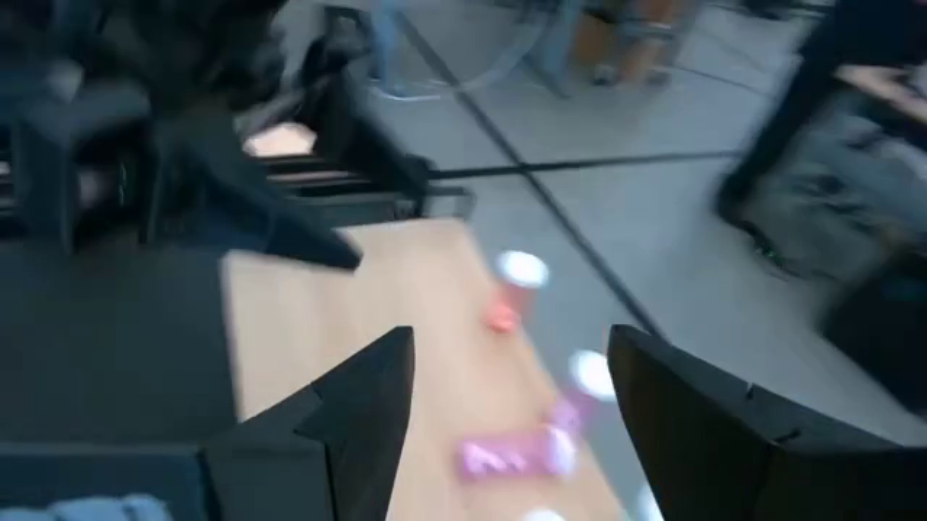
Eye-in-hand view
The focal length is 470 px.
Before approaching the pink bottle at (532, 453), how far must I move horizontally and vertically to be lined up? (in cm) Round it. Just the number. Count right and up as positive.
(+3, -16)
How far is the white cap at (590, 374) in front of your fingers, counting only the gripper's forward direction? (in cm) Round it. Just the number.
13
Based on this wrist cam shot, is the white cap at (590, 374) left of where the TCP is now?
nope
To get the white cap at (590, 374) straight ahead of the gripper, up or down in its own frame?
down
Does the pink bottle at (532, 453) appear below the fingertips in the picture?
yep
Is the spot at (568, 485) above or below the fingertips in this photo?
below
